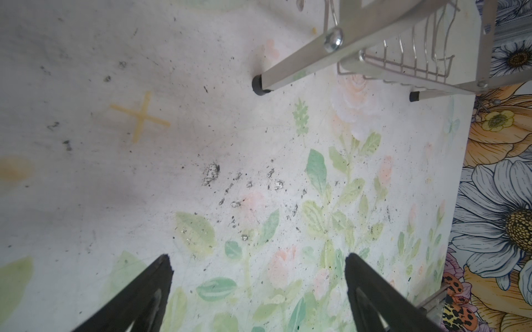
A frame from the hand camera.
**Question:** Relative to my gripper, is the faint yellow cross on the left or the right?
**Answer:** Left, I think.

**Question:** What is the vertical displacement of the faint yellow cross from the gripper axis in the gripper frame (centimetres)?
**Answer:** Approximately 5.8 cm up.

